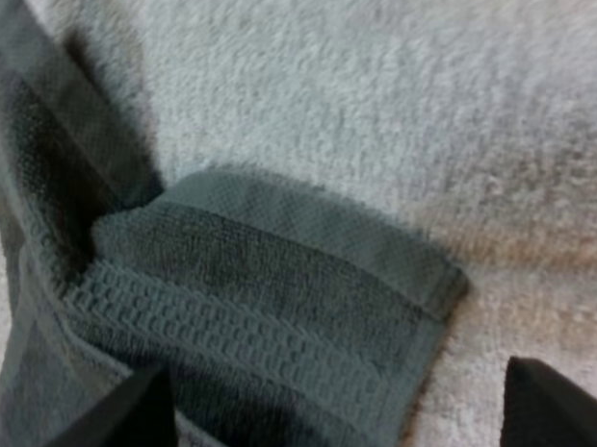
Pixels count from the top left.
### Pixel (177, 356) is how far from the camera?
15.9 centimeters

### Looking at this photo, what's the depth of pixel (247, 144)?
22.0 centimeters

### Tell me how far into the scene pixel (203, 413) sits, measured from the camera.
15.8 centimeters

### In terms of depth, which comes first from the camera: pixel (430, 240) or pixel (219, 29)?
Pixel (430, 240)

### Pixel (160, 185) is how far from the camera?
24.9 centimeters

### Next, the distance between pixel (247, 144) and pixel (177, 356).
9.0 centimeters

